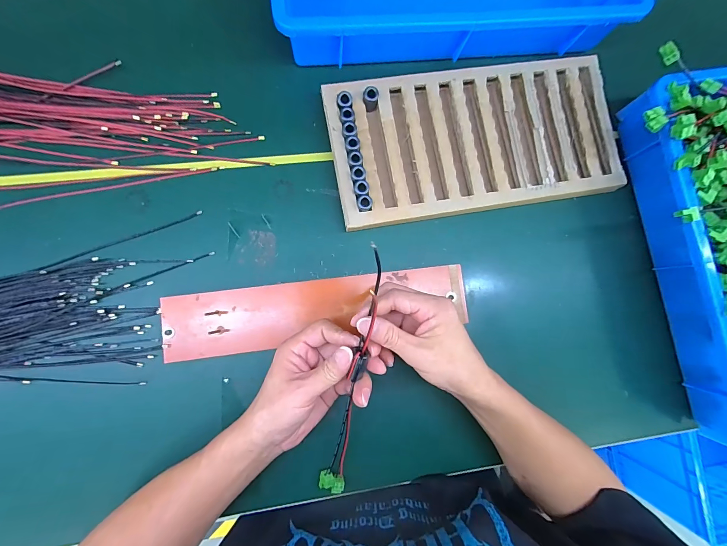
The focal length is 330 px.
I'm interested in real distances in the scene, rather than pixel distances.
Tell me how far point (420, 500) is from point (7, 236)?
0.53 m

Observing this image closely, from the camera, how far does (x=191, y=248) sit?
14.65 inches

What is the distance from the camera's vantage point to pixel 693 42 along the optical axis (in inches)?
19.61

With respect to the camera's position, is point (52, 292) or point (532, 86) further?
point (532, 86)

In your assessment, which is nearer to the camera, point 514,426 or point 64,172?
point 514,426

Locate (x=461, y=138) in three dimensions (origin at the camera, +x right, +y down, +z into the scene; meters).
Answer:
(0.119, -0.163, 0.395)

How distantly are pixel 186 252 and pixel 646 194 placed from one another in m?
0.55

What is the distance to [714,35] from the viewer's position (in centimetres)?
47.4

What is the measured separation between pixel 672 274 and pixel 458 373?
30.6 centimetres

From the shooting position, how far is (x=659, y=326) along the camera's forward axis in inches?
16.19

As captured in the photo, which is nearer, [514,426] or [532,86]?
[514,426]

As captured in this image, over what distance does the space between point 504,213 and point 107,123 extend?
1.570ft

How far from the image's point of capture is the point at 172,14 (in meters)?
0.39

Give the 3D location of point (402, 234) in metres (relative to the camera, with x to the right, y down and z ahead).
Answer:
(0.047, -0.047, 0.398)

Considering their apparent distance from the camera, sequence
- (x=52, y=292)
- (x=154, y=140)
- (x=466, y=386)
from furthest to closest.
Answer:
(x=154, y=140), (x=52, y=292), (x=466, y=386)

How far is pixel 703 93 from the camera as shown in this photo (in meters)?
0.35

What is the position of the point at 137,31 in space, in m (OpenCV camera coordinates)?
(-0.268, -0.286, 0.386)

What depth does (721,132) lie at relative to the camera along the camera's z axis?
34.3cm

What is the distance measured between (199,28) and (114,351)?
1.279 ft

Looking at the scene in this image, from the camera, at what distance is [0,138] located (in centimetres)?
36.0

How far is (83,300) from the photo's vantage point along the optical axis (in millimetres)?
353

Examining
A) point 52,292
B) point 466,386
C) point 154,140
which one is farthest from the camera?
point 154,140

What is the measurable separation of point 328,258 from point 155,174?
223 millimetres
